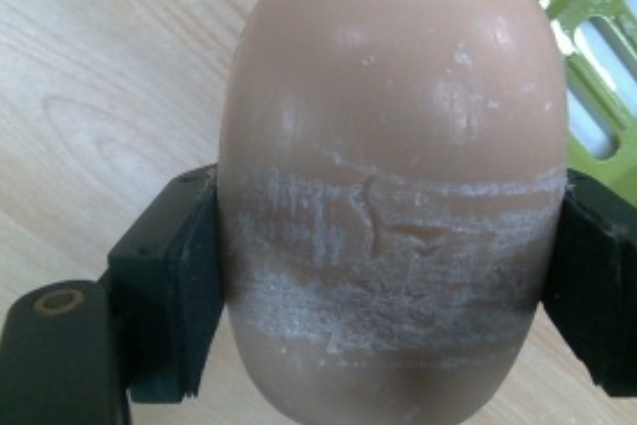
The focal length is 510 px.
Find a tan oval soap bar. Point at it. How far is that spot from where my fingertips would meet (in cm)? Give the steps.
Where the fingertips would meet: at (389, 213), depth ≈ 11.2 cm
Tan oval soap bar: at (393, 141), depth ≈ 6.9 cm
Forward = object depth - fingertip depth = 6.9 - 11.2 = -4.3 cm
Right of the fingertips ≈ -0.3 cm
Down from the fingertips ≈ -1.2 cm
Total distance = √(forward² + right² + down²) = √((-4.3)² + (-0.3)² + (-1.2)²) = 4.5 cm
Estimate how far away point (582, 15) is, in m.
0.152
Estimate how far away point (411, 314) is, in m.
0.078
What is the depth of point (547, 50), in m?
0.074
